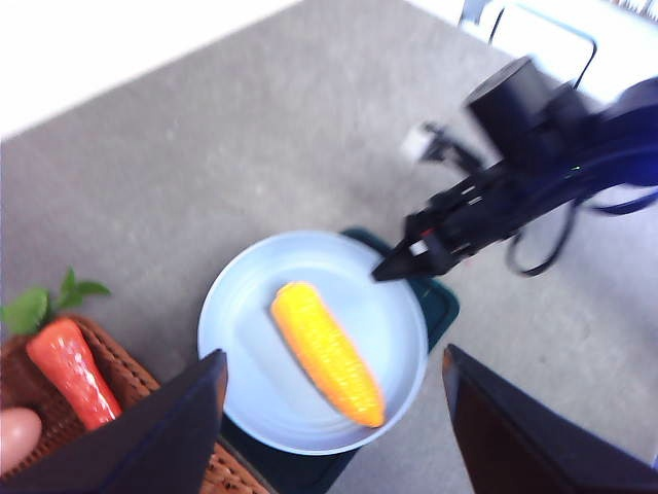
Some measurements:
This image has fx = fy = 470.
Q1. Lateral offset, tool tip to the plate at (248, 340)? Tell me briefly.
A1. Something like 8.8 cm to the left.

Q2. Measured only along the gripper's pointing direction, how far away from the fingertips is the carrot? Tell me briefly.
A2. Still 20.3 cm.

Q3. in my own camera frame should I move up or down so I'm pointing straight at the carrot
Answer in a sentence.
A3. Camera frame says down.

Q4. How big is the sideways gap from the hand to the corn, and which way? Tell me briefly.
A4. 1.0 cm to the left or so.

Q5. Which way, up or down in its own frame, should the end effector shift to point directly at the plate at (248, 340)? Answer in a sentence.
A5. In the end effector's frame, pointing straight at the plate at (248, 340) requires the gripper to move down.

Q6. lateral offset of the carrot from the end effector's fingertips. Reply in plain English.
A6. 20.5 cm to the left to line up with the carrot.

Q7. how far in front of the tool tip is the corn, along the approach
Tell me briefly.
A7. Still 25.3 cm.

